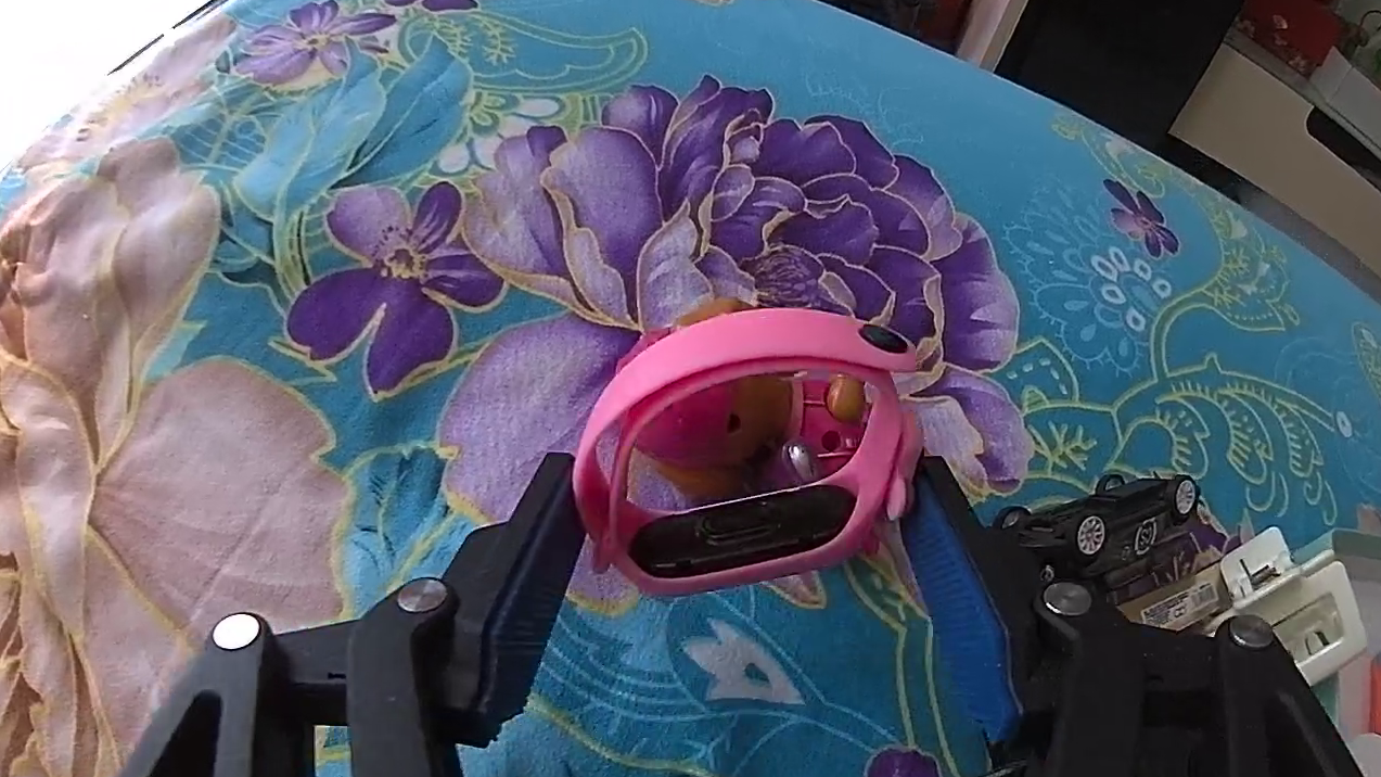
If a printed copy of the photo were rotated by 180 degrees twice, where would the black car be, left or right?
right
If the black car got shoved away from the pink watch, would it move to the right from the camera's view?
yes
